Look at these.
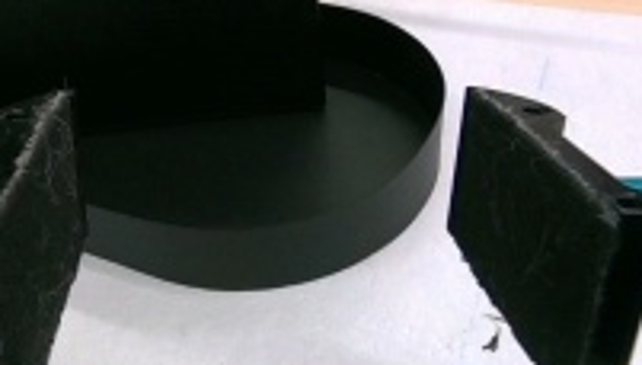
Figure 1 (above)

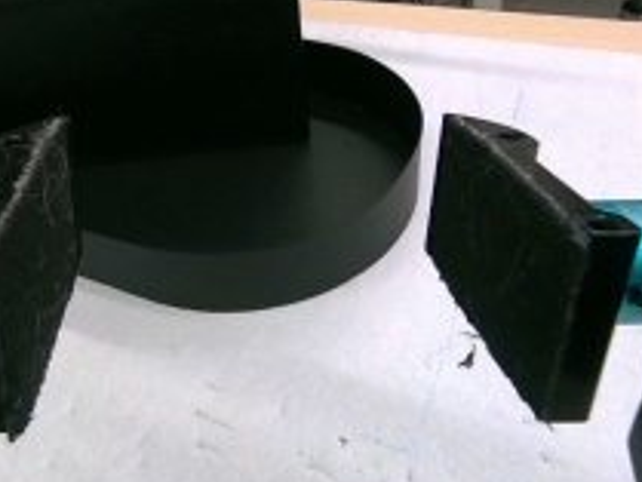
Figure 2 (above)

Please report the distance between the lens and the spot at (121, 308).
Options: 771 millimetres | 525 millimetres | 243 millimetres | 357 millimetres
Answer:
243 millimetres
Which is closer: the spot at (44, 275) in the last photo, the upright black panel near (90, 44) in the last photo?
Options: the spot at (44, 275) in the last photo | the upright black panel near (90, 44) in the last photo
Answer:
the spot at (44, 275) in the last photo
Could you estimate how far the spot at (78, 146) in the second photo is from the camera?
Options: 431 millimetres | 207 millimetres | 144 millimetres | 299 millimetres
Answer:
299 millimetres
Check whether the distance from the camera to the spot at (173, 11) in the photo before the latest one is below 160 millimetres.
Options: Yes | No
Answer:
No
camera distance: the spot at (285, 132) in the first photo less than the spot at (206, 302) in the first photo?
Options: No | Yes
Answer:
No
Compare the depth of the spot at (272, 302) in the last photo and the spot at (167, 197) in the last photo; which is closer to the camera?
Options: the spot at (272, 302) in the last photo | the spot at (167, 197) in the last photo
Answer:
the spot at (272, 302) in the last photo
